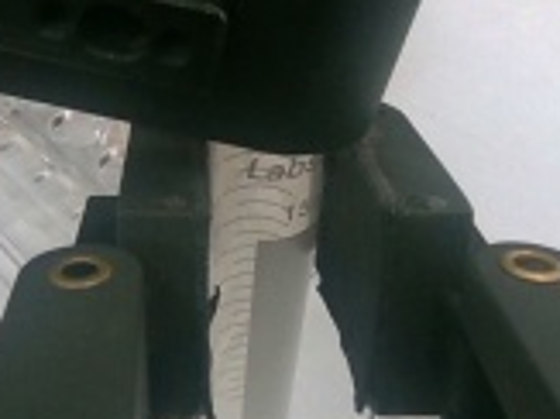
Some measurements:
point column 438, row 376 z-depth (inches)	3
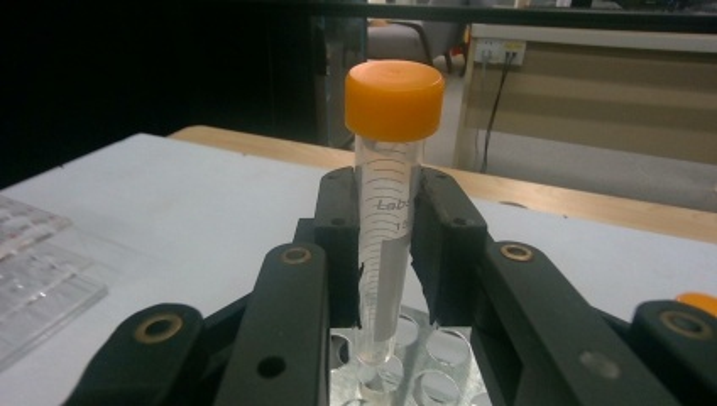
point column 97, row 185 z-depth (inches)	17
